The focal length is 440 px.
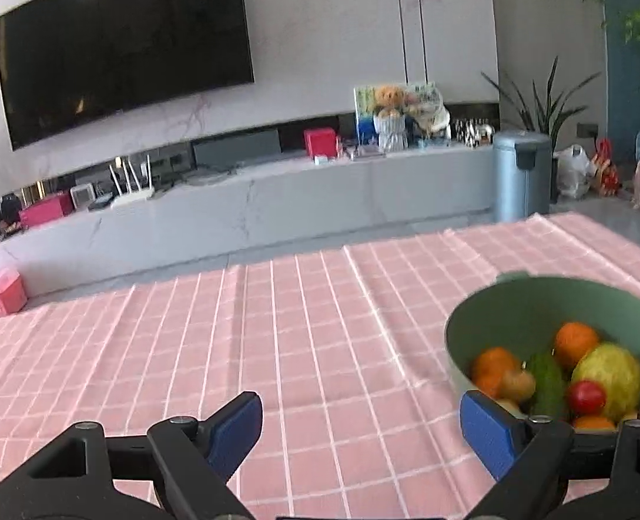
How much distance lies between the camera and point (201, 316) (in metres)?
0.545

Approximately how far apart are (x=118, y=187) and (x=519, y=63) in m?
2.037

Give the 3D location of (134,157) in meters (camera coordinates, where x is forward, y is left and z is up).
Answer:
(1.870, 0.861, 0.480)

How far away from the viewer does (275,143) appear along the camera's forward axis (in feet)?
6.468

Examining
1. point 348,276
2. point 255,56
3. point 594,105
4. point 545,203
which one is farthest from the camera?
point 594,105

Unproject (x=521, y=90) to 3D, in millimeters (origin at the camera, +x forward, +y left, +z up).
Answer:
(1955, -1004, 888)

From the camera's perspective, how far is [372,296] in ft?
1.733

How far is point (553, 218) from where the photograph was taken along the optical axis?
689 mm

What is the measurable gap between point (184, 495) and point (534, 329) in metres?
0.366

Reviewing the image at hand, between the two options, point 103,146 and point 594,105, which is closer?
point 103,146

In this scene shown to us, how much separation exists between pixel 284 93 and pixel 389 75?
1.591 ft

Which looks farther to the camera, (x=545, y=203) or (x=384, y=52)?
(x=384, y=52)

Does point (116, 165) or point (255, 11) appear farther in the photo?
point (116, 165)

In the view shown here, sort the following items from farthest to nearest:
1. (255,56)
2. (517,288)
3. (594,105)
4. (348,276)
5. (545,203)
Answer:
(594,105), (255,56), (545,203), (348,276), (517,288)

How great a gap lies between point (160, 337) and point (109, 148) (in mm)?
1677

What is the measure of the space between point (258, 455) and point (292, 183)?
153.0 cm

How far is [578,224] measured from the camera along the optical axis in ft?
2.153

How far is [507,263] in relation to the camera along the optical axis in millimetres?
561

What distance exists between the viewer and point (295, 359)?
437 millimetres

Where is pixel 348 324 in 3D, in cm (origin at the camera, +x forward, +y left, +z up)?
(48.3, -3.2, -7.1)

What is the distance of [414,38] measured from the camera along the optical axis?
5.969 feet

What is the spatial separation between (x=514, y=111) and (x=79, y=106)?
2084 millimetres

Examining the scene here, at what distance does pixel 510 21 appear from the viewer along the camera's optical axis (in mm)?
1813
